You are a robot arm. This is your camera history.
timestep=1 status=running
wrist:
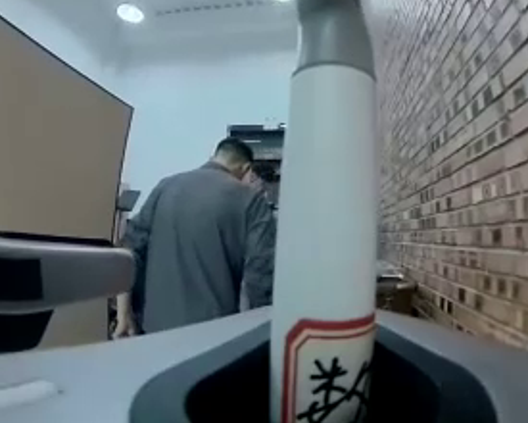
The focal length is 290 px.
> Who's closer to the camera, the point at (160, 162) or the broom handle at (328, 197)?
broom handle at (328, 197)
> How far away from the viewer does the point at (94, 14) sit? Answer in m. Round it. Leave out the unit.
5.1
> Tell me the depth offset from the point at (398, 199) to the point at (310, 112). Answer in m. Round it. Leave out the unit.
-1.5
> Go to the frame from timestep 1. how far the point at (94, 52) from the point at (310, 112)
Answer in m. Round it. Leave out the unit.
7.3
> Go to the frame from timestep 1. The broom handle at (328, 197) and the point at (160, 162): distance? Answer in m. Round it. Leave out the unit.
6.0
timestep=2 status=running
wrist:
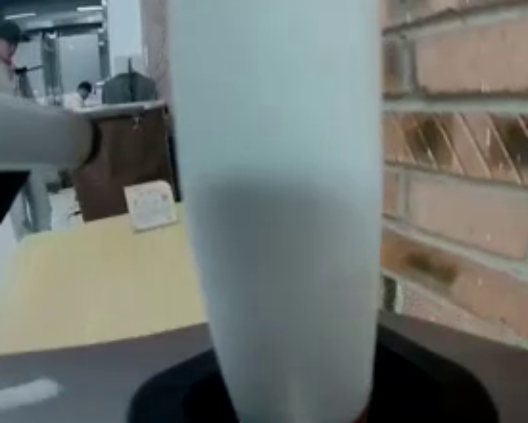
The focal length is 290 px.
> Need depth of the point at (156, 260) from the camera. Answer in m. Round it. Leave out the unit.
0.6
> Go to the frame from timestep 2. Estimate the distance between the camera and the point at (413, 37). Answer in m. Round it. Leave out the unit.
0.2
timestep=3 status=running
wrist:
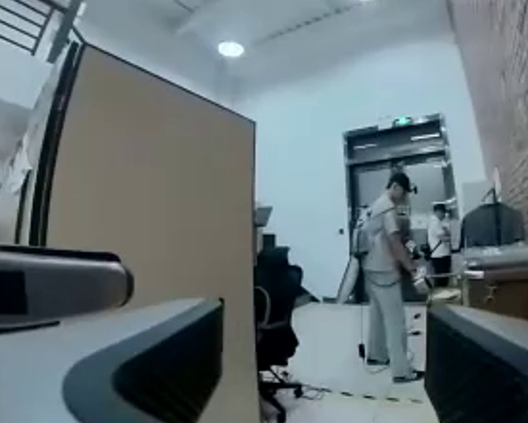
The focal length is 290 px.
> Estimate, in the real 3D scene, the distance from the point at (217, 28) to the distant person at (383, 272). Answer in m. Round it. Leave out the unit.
6.2
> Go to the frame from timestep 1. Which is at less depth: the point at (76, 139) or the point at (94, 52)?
point at (76, 139)
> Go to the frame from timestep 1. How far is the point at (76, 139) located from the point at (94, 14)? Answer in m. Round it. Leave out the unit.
6.3
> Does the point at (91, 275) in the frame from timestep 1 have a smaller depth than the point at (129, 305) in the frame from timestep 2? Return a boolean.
true
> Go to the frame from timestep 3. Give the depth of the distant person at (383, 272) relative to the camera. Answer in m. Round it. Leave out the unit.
2.3
